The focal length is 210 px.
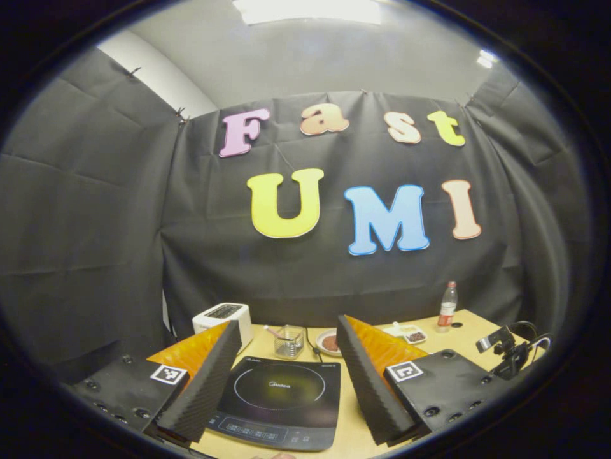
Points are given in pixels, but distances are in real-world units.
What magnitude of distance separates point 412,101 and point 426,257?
1108 millimetres

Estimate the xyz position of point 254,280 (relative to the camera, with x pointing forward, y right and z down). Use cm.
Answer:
(88.7, -23.2, 26.5)

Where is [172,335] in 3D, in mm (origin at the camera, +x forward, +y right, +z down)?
(780, -699, 653)

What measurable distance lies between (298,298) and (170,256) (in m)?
0.706

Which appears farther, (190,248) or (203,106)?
(203,106)

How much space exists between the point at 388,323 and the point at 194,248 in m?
1.036

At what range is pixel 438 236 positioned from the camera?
822 mm

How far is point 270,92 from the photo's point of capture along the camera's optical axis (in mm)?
2181

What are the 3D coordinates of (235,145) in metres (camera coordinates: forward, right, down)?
(1.007, -0.379, -0.543)

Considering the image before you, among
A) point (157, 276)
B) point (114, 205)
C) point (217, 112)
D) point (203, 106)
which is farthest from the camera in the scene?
point (203, 106)

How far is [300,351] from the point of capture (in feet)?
1.976

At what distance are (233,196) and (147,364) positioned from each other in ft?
3.181

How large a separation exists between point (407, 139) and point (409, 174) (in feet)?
0.833

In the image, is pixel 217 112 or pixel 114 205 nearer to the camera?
pixel 114 205

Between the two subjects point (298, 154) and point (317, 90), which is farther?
point (317, 90)

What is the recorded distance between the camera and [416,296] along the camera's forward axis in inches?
31.46

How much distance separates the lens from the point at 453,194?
32.73 inches

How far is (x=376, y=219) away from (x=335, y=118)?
2.182ft

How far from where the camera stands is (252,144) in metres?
0.994

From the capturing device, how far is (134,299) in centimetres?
62.1

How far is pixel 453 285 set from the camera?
2.071ft

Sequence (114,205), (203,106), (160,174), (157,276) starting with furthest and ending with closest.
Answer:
1. (203,106)
2. (160,174)
3. (157,276)
4. (114,205)

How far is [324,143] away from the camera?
953mm
